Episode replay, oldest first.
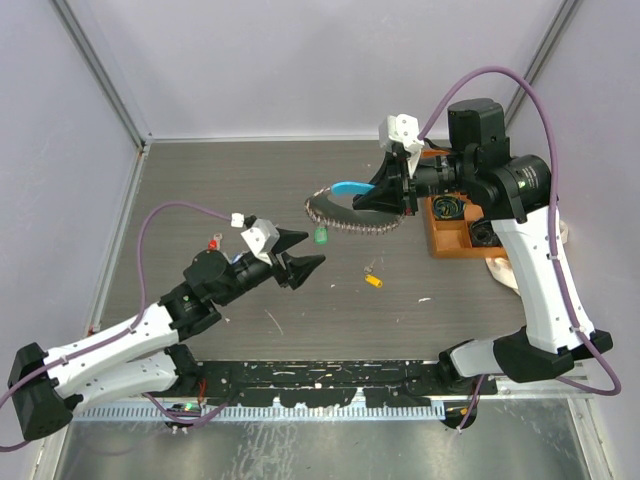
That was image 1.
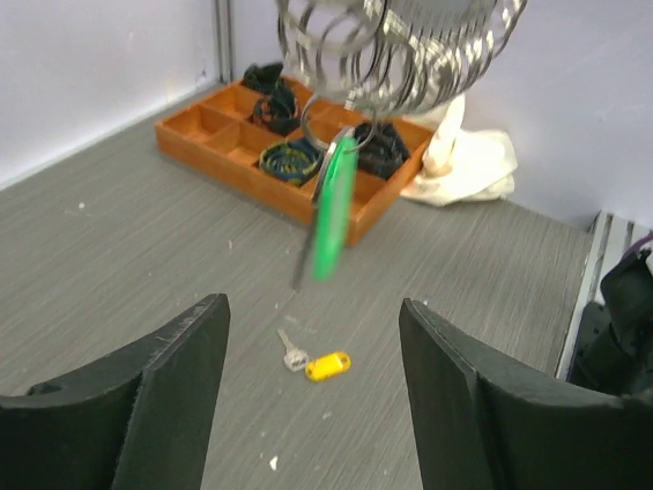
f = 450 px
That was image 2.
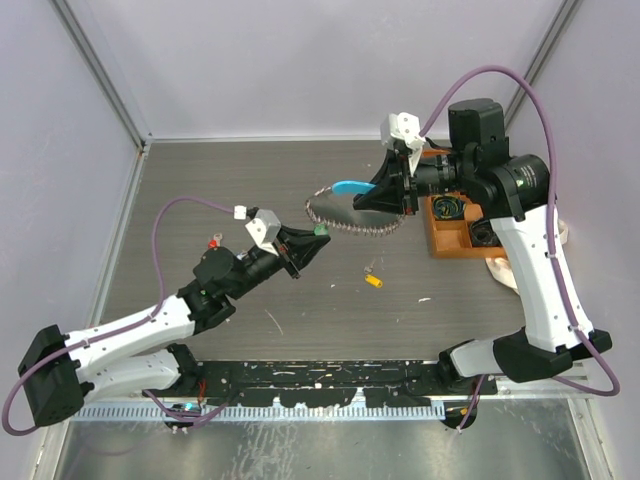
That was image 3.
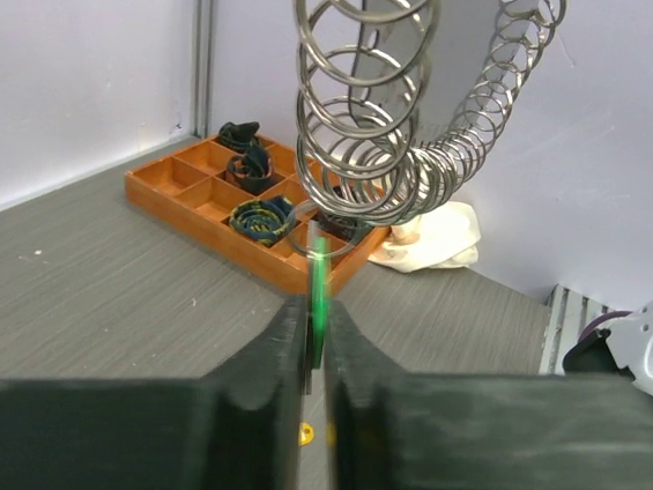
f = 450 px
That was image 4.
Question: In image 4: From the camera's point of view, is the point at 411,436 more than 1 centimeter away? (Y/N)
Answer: Y

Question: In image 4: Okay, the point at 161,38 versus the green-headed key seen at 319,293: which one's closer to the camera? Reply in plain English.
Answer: Comparing how far the point at 161,38 and the green-headed key seen at 319,293 are from the camera, the nearer is the green-headed key seen at 319,293.

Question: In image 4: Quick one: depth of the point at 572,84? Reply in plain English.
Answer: Looking through the camera, the point at 572,84 is about 60.0 centimeters away.

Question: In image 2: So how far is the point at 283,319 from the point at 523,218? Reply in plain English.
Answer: The actual distance between the point at 283,319 and the point at 523,218 is close to 39.6 centimeters.

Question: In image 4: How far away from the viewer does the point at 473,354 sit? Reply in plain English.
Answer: The camera is separated from the point at 473,354 by 56.8 centimeters.

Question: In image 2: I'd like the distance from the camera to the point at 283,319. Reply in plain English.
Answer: Seen from the camera, the point at 283,319 lies at a depth of 49.3 centimeters.

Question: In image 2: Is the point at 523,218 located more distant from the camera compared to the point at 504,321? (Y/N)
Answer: Y

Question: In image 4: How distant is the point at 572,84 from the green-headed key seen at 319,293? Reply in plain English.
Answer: The distance separating the green-headed key seen at 319,293 and the point at 572,84 is roughly 62.4 centimeters.

